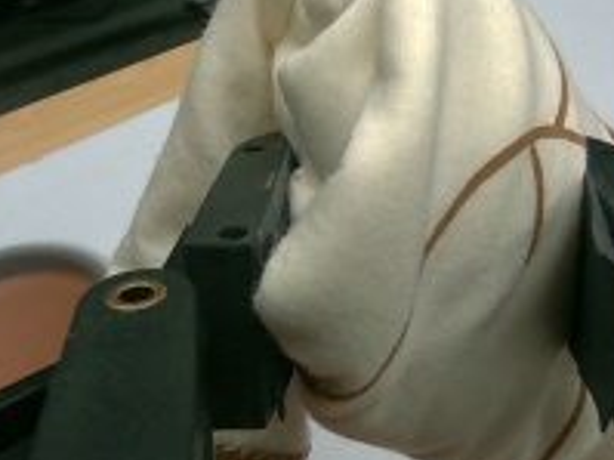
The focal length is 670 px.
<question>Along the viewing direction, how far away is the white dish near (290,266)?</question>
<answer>no white dish in this image</answer>
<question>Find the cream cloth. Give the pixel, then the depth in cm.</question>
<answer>(418,149), 7.7 cm</answer>
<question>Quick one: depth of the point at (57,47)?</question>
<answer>approximately 200.5 cm</answer>
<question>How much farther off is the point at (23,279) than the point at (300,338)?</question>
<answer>approximately 18.7 cm</answer>
